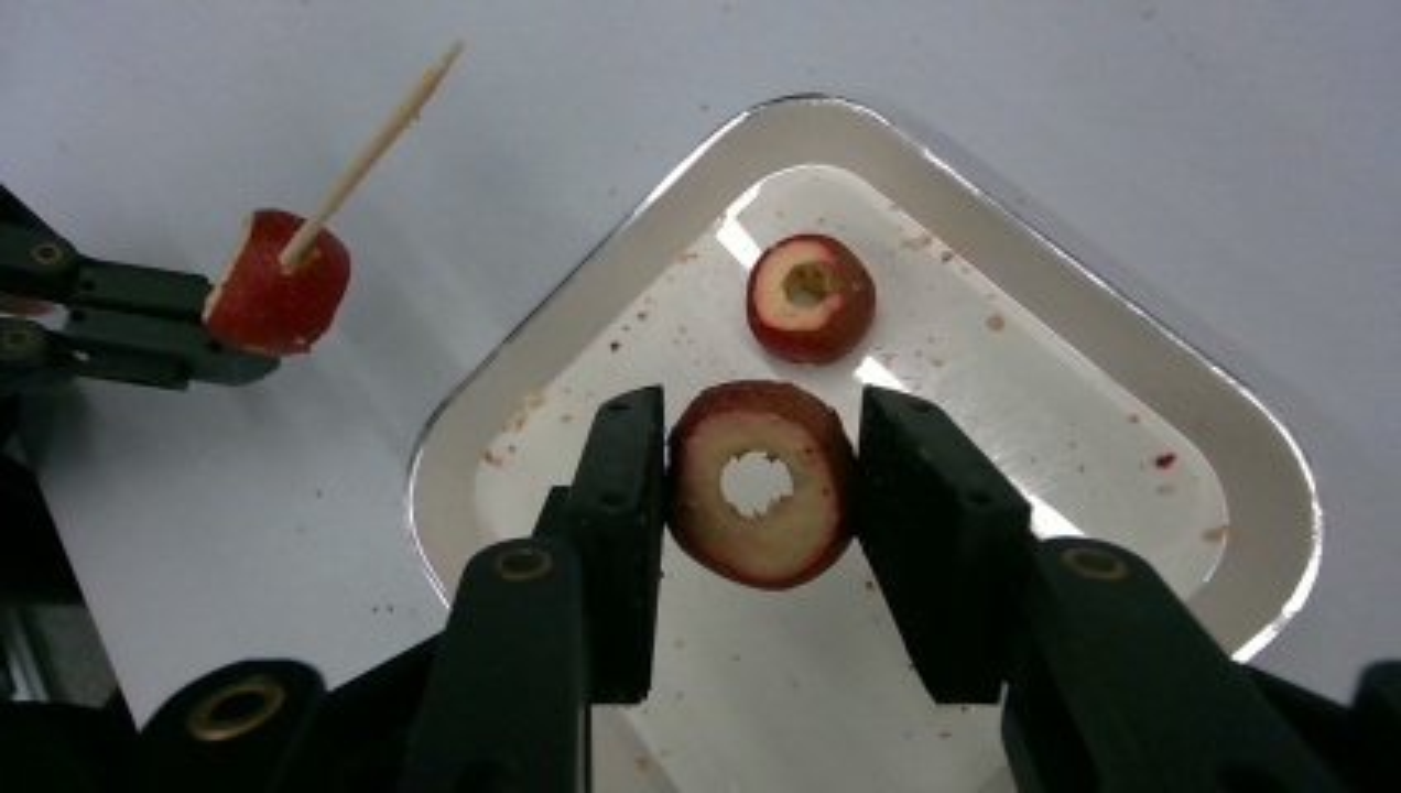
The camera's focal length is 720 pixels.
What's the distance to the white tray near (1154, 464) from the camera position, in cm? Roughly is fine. 15 centimetres
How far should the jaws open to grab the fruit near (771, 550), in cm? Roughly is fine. 2 centimetres
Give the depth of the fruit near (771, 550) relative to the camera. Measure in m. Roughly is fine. 0.08 metres
